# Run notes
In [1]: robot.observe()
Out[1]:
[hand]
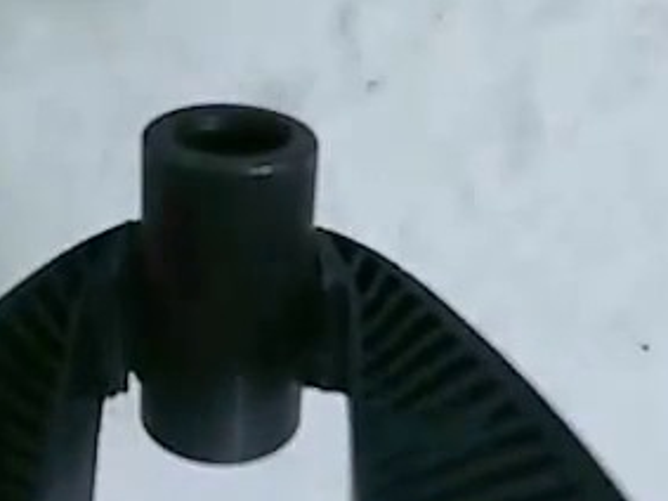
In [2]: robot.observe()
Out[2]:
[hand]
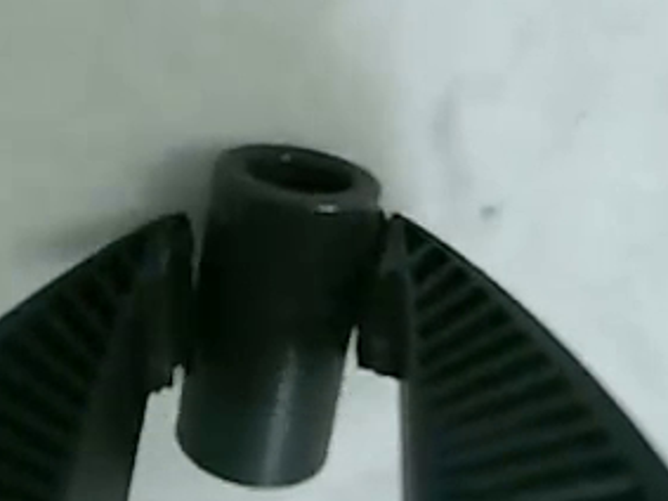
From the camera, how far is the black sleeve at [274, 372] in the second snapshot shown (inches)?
Maybe 4.6 inches.
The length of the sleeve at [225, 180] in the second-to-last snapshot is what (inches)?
1.6 inches end to end.
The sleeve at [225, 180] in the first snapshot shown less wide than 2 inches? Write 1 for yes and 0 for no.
1
